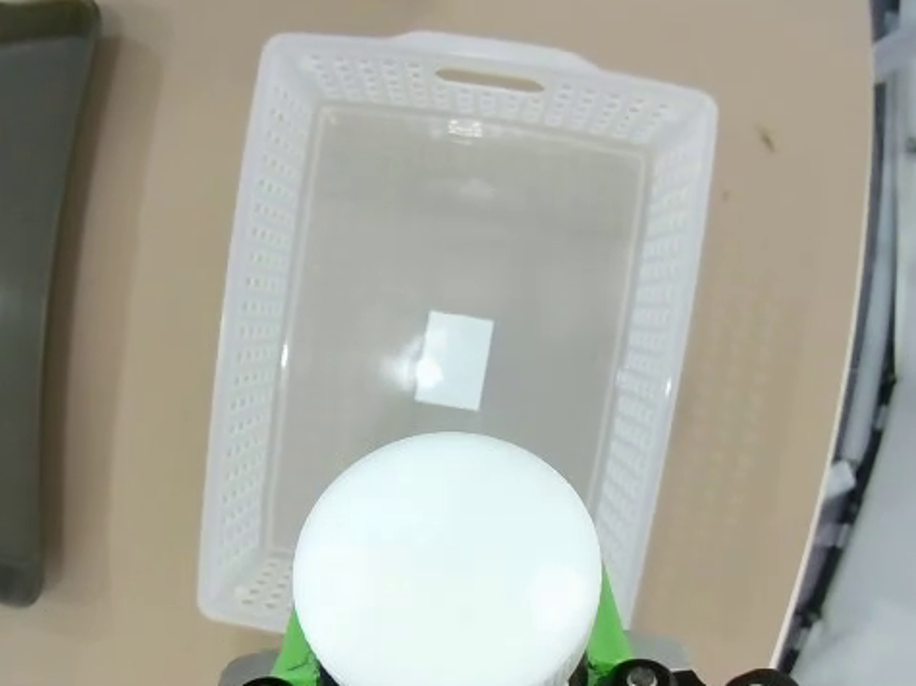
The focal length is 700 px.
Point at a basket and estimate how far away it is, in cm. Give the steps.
Position in the image: (269, 305)
Endpoints: (223, 316), (682, 374)
Span in the image = √((682 − 223)² + (374 − 316)²) = 463 px
Physical span ≈ 21.0 cm
Distance = focal length × physical span / span in the image = 700 × 21.0 / 463 = 31.7 cm
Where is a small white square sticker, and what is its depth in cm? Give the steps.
Position in the image: (456, 355)
Endpoints: (444, 404), (460, 315)
Span in the image = √((460 − 444)² + (404 − 315)²) = 90 px
Physical span ≈ 5.0 cm
Distance = focal length × physical span / span in the image = 700 × 5.0 / 90 = 38.9 cm
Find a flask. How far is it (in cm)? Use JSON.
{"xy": [448, 573], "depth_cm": 11.1}
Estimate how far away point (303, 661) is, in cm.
11.2
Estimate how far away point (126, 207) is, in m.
0.372
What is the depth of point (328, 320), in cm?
38.0
